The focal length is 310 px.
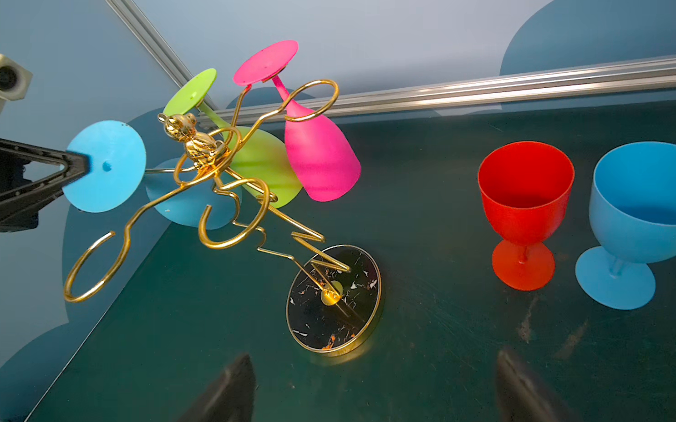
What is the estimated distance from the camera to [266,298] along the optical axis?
55.3 cm

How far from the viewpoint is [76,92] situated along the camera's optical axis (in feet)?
2.28

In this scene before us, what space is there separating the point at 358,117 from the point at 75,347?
789mm

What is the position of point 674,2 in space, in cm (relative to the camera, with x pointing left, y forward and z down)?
(-45.0, 34.9, -25.9)

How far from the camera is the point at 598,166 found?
10.05 inches

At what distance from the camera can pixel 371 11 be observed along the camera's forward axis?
52.1 centimetres

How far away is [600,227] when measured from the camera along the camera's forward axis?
262mm

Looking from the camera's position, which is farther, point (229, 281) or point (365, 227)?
point (229, 281)

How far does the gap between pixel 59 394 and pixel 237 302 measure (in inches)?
14.64

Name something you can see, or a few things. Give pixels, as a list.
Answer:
- wine glass rack (333,301)
- pink glass (318,154)
- blue wine glass (106,165)

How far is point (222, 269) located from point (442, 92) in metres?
0.54

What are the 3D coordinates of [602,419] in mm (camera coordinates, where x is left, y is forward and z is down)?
(-257, 286, 190)

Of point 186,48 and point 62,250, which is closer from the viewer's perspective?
point 62,250

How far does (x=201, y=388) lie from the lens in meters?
0.51

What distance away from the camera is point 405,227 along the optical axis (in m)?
0.51

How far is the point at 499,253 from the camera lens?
413 millimetres

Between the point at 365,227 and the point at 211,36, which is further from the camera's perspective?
the point at 211,36

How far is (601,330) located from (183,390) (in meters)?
0.58
